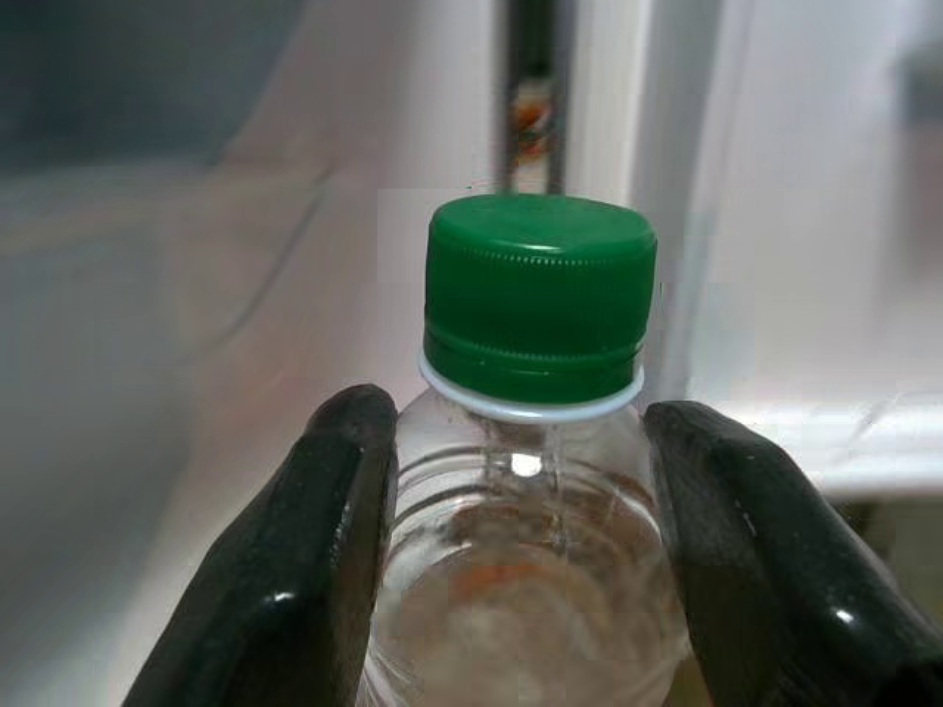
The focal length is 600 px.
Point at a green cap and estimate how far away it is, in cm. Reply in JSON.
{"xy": [541, 292], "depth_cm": 6.7}
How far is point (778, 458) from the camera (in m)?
0.070
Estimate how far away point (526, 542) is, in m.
0.095
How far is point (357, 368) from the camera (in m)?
0.365
